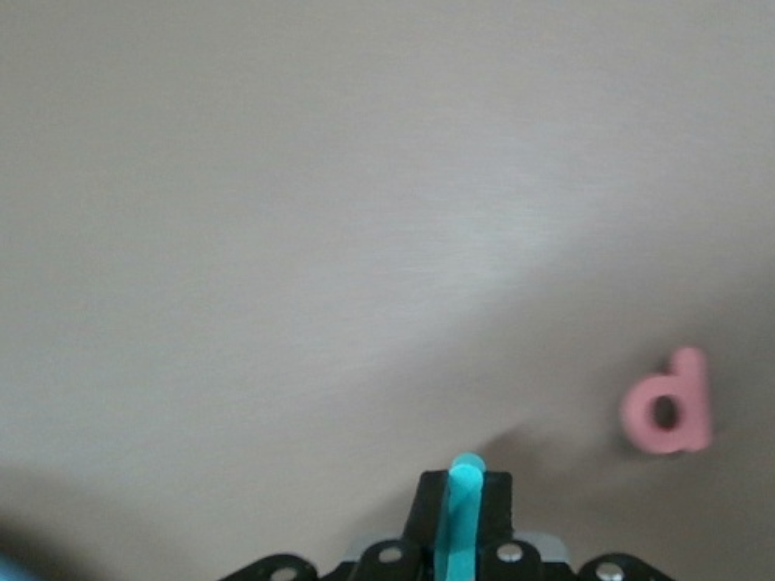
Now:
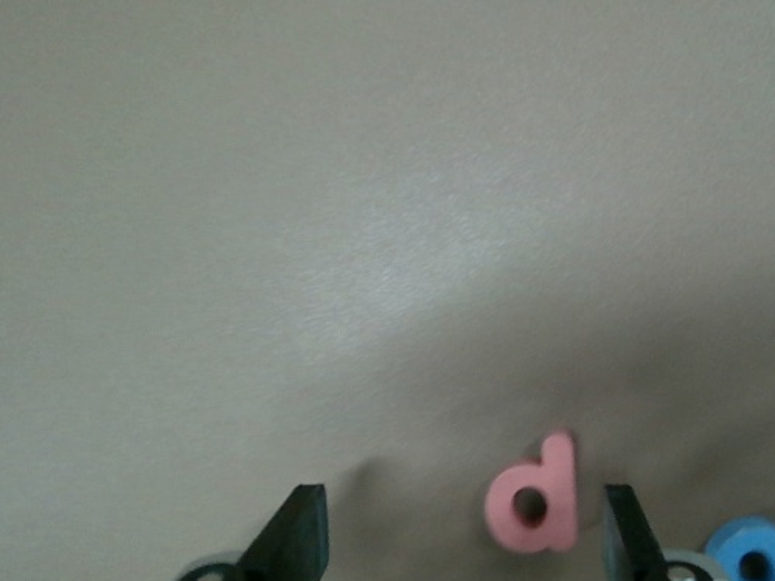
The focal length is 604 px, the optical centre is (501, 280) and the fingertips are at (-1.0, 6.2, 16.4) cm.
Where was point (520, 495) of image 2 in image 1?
[656, 402]
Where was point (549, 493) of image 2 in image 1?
[683, 399]
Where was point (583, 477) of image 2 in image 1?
[713, 385]
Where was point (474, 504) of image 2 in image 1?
[612, 412]
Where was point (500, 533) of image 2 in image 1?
[638, 438]
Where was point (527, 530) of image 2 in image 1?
[663, 433]
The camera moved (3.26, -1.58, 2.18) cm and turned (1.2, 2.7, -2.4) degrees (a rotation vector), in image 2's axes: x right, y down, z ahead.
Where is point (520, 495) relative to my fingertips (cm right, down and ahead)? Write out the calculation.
In image 1: (656, 402)
Lens distortion: small
Corrected for the turn = (656, 402) rotated by (-1.2, -2.7, 2.4) degrees = (621, 420)
Parallax in x = 621 - 520 = 101 px
Pixels from centre = 621 - 501 = 120 px
Depth = (focal length * move right - pixels from centre * move ahead) / parallax = (604 * 3.26 - 120 * 2.18) / 101 = (1969.04 - 261.6) / 101 = 1707.44 / 101 = 16.9 cm
Right of the camera = (x - centre x) * depth / focal length = (520 - 501) * 16.9 / 604 = 0.5 cm
Down from the camera = (y - centre y) * depth / focal length = (495 - 280) * 16.9 / 604 = 6.0 cm
From the fingertips = (right, down, depth) - fingertips = (0.5, 6.0, 16.9) - (-1.0, 6.2, 16.4) = (1.5, -0.2, 0.5) cm
Between the fingers? yes
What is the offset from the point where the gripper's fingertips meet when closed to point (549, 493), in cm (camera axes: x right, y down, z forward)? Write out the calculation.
In image 1: (683, 399)
Lens distortion: small
Corrected for the turn = (683, 399) rotated by (-1.2, -2.7, 2.4) degrees = (648, 417)
Parallax in x = 648 - 549 = 99 px
Pixels from centre = 648 - 501 = 147 px
Depth = (focal length * move right - pixels from centre * move ahead) / parallax = (604 * 3.26 - 147 * 2.18) / 99 = (1969.04 - 320.46) / 99 = 1648.58 / 99 = 16.7 cm
Right of the camera = (x - centre x) * depth / focal length = (549 - 501) * 16.7 / 604 = 1.3 cm
Down from the camera = (y - centre y) * depth / focal length = (493 - 280) * 16.7 / 604 = 5.9 cm
From the fingertips = (right, down, depth) - fingertips = (1.3, 5.9, 16.7) - (-1.0, 6.2, 16.4) = (2.3, -0.3, 0.3) cm
Between the fingers? maybe
